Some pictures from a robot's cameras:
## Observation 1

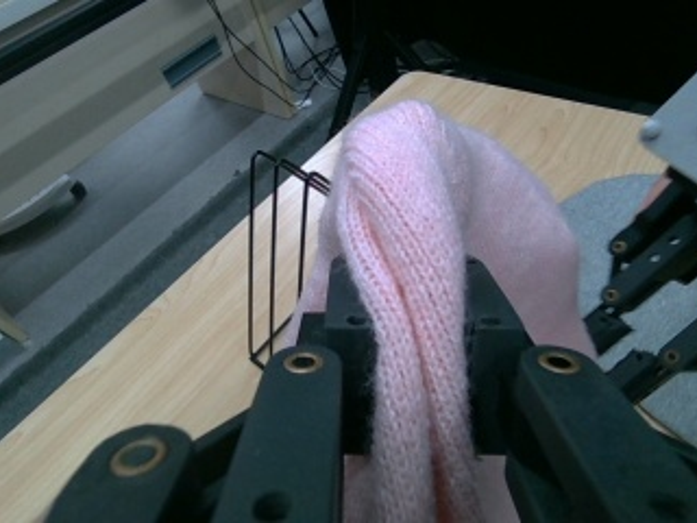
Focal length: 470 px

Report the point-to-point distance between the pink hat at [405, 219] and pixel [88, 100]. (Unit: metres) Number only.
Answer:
1.43
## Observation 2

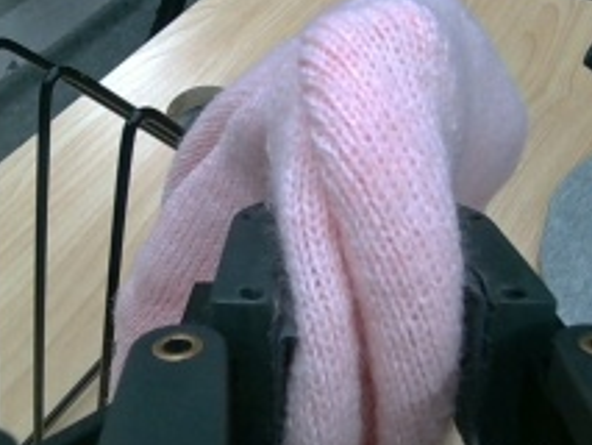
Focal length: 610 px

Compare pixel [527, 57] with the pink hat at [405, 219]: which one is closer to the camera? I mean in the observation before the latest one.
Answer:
pink hat at [405, 219]
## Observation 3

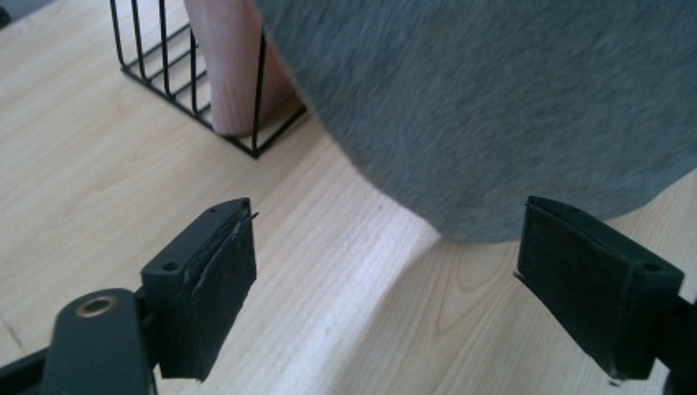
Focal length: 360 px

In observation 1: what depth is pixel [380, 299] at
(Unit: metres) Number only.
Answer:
0.08
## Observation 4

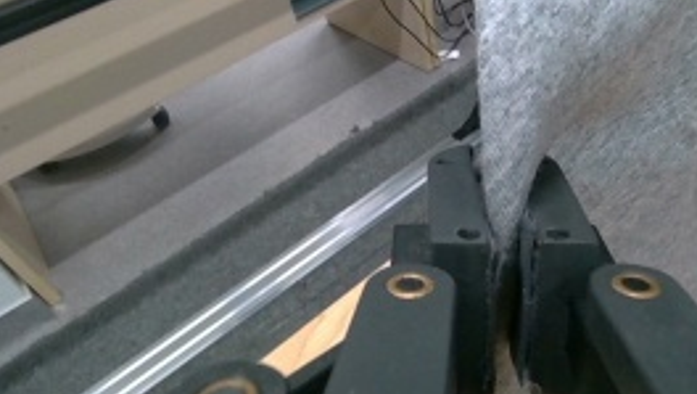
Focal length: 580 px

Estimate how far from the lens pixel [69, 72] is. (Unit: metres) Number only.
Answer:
1.18
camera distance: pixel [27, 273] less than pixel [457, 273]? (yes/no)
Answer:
No
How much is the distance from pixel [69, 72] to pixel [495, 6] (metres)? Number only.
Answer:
1.25
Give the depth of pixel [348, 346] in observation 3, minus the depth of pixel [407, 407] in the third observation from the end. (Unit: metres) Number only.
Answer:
0.11
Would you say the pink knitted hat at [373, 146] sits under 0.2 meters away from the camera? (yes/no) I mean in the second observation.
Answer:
Yes
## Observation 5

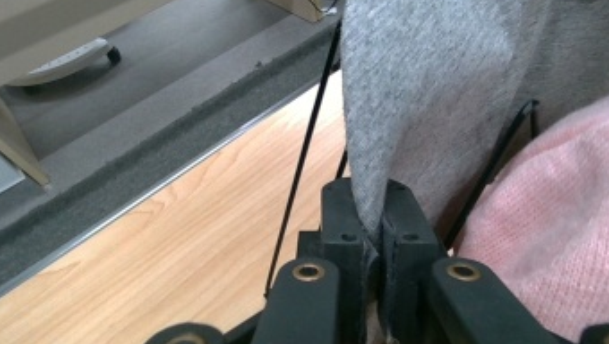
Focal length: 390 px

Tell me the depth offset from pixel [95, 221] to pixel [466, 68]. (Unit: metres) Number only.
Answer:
-1.03
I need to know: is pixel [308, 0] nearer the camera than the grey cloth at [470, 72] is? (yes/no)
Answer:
No
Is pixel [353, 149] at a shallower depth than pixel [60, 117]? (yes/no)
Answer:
Yes
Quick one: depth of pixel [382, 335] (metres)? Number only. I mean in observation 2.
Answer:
0.08
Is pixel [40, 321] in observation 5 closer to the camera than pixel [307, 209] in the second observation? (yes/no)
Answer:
No
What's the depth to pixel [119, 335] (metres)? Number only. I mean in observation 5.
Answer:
0.28
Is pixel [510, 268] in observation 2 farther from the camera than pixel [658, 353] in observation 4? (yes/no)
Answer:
Yes
